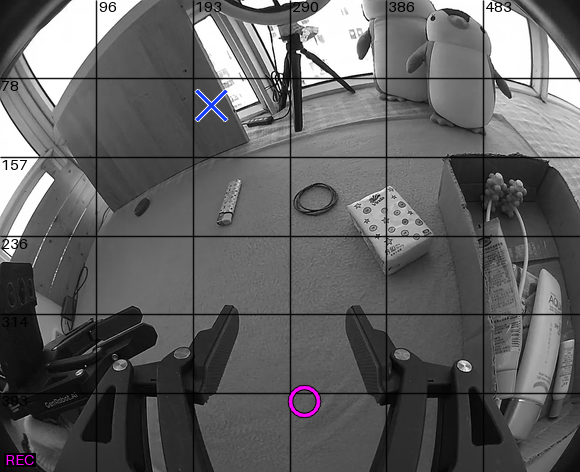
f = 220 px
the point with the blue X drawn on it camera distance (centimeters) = 35.5
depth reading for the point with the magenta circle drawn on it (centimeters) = 16.0
